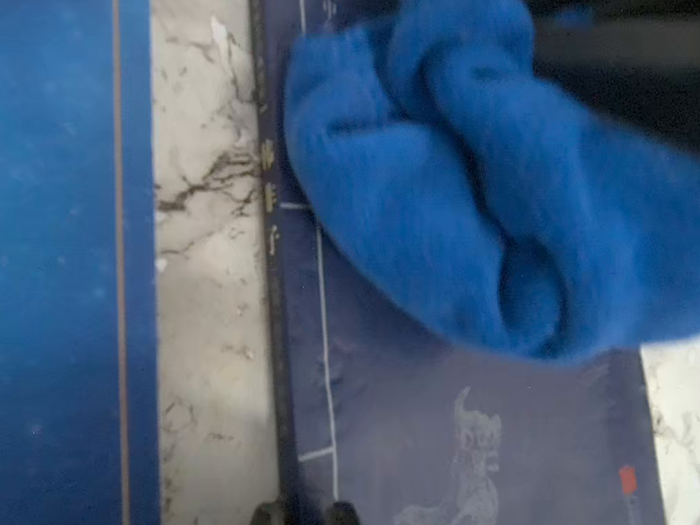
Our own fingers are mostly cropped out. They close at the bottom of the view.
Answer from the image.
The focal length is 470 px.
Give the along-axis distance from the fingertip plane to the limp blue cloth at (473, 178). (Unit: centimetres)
3.6 cm.
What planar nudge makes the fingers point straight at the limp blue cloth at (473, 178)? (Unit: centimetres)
Right: 4.0 cm, up: 5.6 cm.
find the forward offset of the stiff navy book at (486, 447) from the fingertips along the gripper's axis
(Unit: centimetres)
3.0 cm.
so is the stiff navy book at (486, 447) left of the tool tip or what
No.
